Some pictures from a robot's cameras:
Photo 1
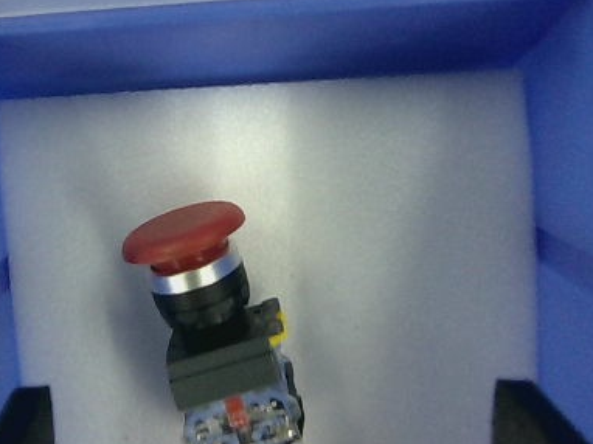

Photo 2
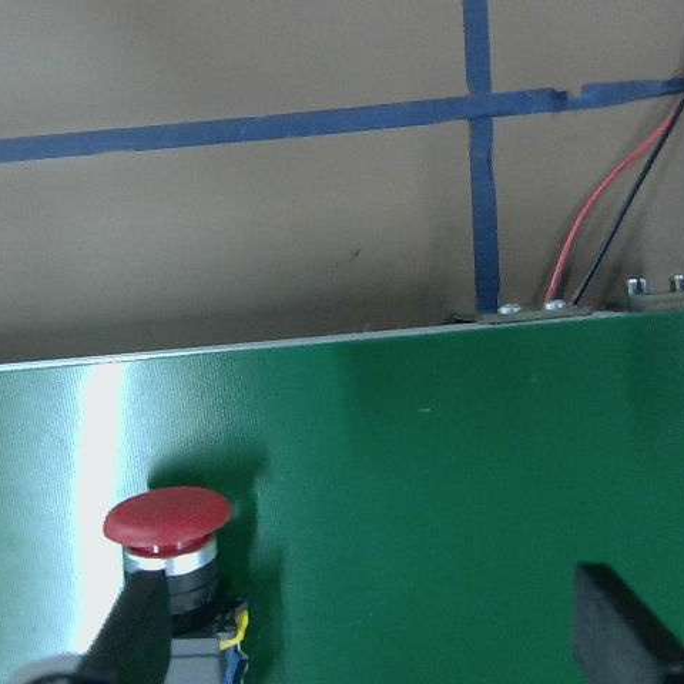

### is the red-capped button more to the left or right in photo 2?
left

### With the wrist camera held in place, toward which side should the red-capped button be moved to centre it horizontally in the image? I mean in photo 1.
right

